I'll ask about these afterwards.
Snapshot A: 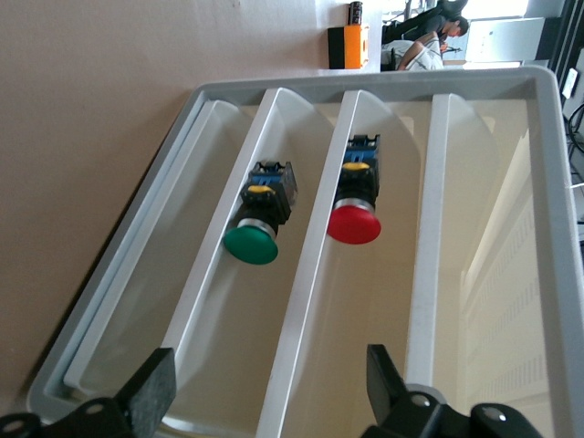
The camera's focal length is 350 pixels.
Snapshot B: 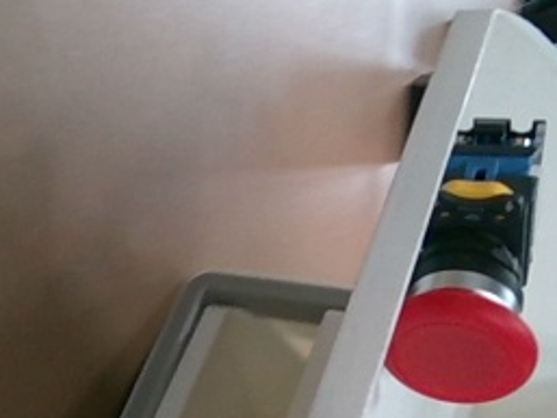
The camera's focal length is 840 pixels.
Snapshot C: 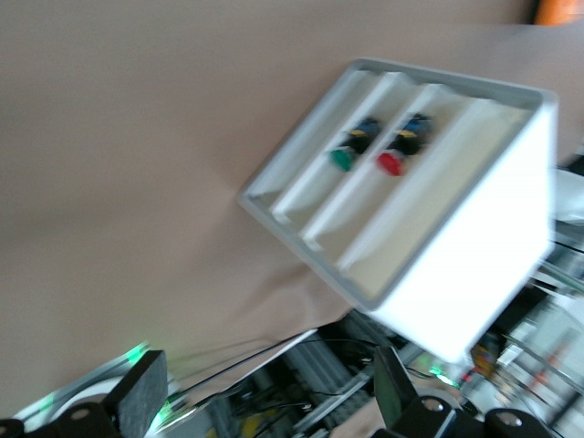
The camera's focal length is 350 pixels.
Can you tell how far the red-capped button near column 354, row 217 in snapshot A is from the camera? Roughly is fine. 211 mm.
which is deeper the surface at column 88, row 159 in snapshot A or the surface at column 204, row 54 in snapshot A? The surface at column 204, row 54 in snapshot A.
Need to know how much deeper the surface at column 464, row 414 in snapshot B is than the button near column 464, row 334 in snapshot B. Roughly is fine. 148 mm.
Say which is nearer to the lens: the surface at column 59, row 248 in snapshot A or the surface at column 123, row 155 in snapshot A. The surface at column 59, row 248 in snapshot A.
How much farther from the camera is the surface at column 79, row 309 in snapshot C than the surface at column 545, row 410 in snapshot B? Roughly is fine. 131 mm.
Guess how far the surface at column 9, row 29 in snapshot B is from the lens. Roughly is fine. 287 mm.
